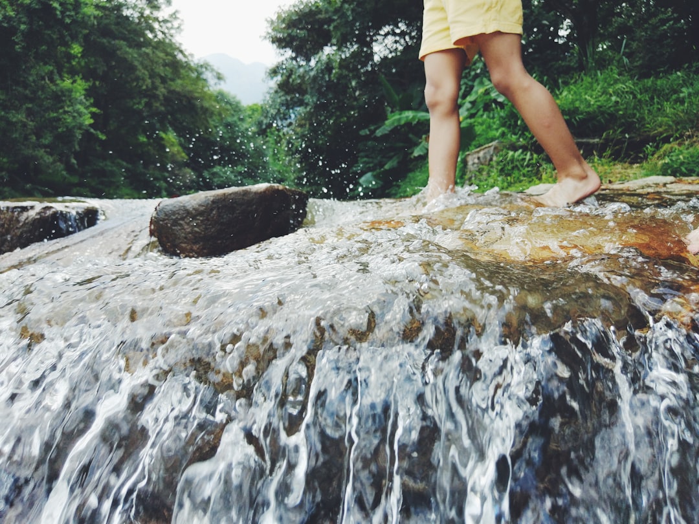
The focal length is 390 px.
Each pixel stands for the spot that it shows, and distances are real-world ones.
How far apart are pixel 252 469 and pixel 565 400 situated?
646 millimetres

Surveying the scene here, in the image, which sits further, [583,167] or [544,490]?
[583,167]

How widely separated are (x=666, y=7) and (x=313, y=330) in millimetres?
8005

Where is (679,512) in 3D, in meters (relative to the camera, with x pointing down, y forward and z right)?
(0.47, 0.73, 0.62)

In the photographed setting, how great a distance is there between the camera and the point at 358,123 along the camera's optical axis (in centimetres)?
992

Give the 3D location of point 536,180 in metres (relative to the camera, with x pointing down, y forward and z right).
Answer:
(-0.94, 4.50, 2.16)

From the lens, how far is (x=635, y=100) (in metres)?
4.91

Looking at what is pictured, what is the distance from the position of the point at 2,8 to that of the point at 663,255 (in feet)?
39.3

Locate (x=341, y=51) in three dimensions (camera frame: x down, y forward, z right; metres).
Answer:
(-4.94, 9.13, -0.19)

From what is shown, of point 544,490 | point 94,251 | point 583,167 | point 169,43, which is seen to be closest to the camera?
point 544,490

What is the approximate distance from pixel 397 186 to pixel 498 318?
284 inches

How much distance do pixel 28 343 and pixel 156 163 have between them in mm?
17046

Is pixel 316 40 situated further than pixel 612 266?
Yes

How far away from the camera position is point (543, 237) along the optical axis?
1384mm

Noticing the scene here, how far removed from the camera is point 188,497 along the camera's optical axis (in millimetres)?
773

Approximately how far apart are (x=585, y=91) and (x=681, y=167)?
2.48 meters

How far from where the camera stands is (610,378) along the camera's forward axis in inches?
32.0

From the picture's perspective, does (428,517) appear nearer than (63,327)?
Yes

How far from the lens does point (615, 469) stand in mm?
759

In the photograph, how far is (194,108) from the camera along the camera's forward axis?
51.8 feet

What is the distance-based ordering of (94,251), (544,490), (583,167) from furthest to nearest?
(94,251)
(583,167)
(544,490)

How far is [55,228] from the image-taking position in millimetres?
3604

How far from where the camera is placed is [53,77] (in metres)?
9.70
